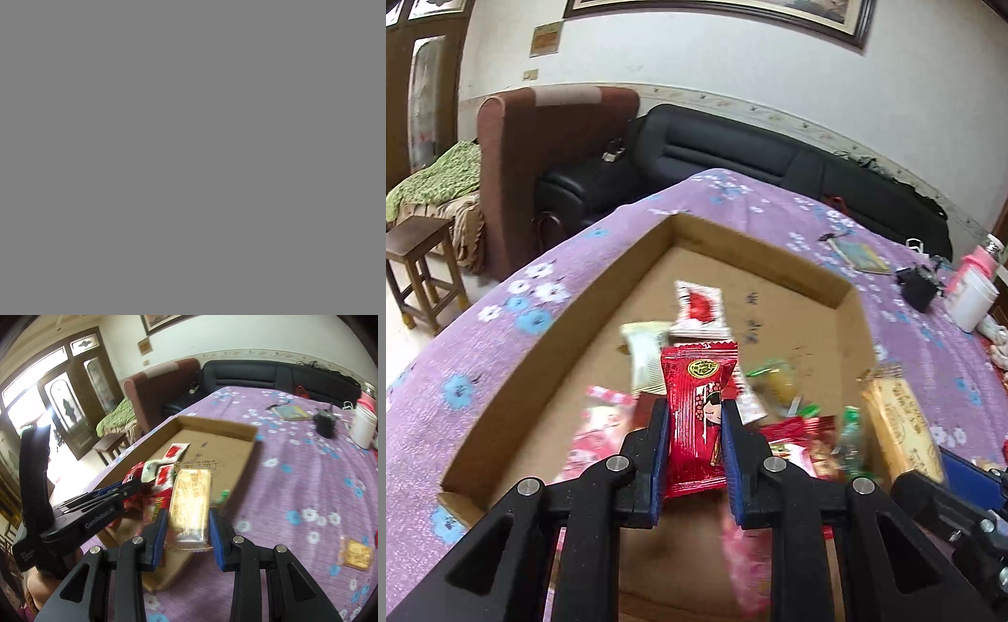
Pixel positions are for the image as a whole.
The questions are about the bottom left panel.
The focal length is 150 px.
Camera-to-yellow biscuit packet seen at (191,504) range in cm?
Roughly 12.4 cm.

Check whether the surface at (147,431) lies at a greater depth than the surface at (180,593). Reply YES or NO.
YES.

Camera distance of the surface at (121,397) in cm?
Roughly 275.2 cm.

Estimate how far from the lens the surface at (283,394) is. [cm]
Roughly 41.5 cm.

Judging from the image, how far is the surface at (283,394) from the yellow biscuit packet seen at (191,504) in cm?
Roughly 58.0 cm.

